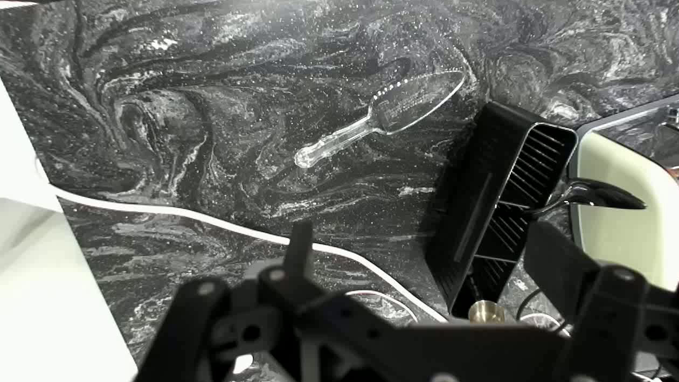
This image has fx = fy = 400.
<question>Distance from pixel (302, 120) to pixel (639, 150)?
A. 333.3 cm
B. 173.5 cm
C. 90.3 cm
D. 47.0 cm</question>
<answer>D</answer>
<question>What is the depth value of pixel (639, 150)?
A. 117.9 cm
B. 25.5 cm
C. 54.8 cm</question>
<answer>C</answer>
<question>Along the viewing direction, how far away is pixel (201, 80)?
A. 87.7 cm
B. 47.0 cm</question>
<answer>B</answer>
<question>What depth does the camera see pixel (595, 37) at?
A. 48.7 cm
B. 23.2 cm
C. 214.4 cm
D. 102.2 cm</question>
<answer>A</answer>
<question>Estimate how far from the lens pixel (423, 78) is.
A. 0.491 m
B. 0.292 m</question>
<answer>A</answer>
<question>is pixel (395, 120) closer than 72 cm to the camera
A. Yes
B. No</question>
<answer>A</answer>
